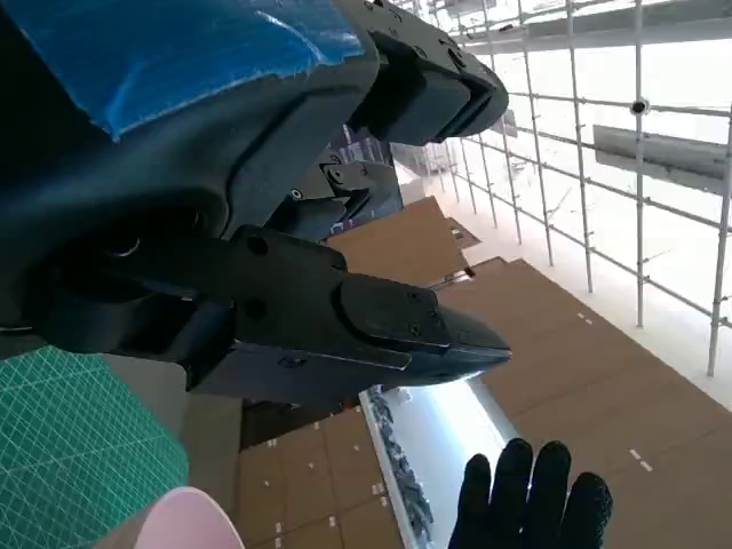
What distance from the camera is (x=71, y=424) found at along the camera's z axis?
1.144 feet

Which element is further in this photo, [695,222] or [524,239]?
[524,239]

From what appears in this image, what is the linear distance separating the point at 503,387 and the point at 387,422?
707 millimetres

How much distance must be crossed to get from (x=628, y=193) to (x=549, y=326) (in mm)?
1068

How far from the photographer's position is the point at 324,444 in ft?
7.972

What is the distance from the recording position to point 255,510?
7.105 feet

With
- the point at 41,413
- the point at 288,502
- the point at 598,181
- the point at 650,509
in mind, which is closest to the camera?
the point at 41,413

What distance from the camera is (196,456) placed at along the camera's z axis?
209.3cm

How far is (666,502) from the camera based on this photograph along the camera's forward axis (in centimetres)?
154.0

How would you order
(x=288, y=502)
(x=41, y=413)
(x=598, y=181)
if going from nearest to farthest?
(x=41, y=413) → (x=288, y=502) → (x=598, y=181)

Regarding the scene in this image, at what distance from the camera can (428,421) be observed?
2548mm

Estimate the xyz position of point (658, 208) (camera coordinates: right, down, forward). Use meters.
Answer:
(1.783, -0.416, 2.697)

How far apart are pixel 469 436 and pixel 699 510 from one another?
103.3cm

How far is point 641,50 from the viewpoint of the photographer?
2422mm

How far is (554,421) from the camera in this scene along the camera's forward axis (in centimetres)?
197.9

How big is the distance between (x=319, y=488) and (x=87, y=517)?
203.3 cm

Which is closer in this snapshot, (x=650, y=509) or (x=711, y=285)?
(x=650, y=509)

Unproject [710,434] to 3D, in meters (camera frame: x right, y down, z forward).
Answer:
(1.321, 0.598, 1.693)

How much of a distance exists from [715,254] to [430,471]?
6.349 feet

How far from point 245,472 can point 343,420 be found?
23.43 inches

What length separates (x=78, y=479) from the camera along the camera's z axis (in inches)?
13.14

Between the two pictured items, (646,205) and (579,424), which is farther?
(646,205)

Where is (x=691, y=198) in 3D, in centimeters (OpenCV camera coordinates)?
(180.9, -43.7, 245.6)
